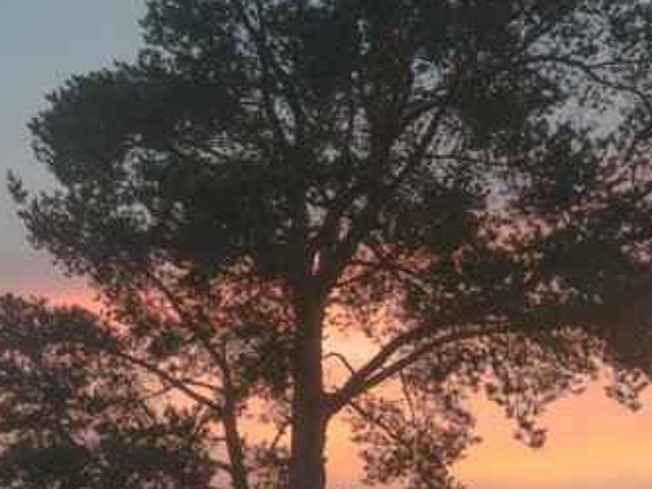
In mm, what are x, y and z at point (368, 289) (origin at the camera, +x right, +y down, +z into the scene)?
(772, 891, 18890)

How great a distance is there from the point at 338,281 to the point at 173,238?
13.0ft

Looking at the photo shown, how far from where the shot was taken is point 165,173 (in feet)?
48.0

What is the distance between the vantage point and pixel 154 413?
18645mm

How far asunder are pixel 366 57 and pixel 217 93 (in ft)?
9.24

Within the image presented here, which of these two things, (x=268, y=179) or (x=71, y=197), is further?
(x=71, y=197)

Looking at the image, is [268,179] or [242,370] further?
[242,370]

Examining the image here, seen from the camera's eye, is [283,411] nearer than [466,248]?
No

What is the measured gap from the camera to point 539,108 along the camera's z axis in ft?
57.3

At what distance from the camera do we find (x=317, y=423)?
1789cm

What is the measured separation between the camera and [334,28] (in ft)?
50.1

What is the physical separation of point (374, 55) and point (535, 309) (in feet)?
16.4

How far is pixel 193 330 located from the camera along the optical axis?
701 inches

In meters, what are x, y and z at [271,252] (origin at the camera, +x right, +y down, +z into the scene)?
(-0.94, 0.14, 16.09)

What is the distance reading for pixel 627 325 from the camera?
16611 mm

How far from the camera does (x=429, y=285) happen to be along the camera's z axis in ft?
54.2

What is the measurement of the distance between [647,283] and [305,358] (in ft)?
19.3

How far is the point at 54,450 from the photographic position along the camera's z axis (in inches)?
686

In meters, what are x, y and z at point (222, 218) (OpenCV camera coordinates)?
(-1.68, -0.41, 15.30)

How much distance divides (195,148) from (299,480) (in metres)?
6.53

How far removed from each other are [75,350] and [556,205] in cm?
932
